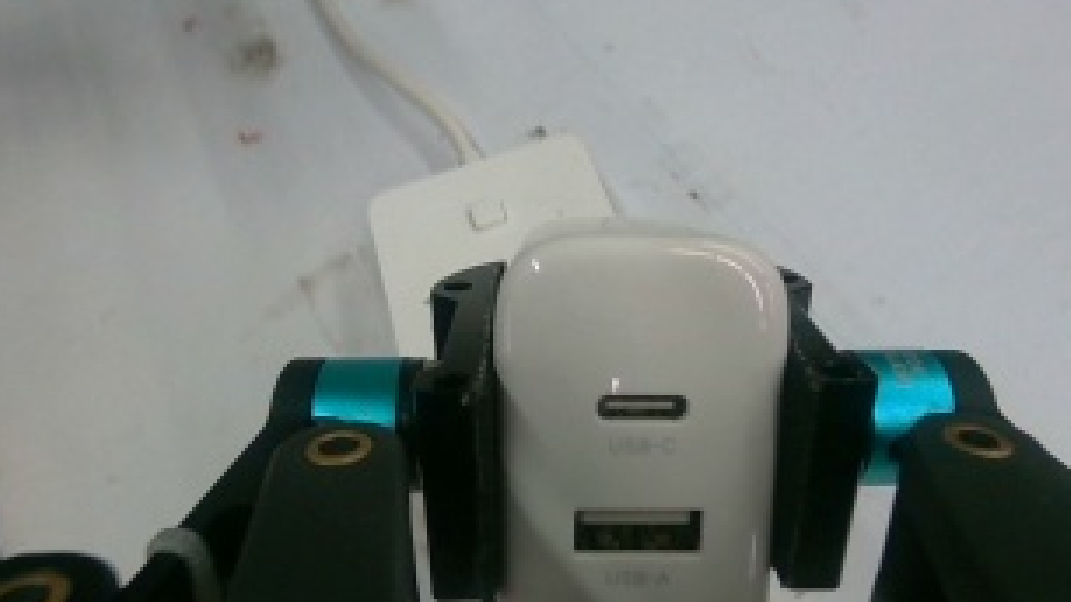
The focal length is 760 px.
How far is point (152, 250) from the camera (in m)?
0.331
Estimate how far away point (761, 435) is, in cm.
9.1
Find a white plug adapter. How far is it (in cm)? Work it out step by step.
Position in the image: (642, 306)
Opposite edges: (505, 456), (771, 456)
Apparent size = 771 - 505 = 266 px
Real size ≈ 3.2 cm
Distance from the camera = focal length × real size / apparent size = 760 × 3.2 / 266 = 9.1 cm
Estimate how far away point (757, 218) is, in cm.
29.8
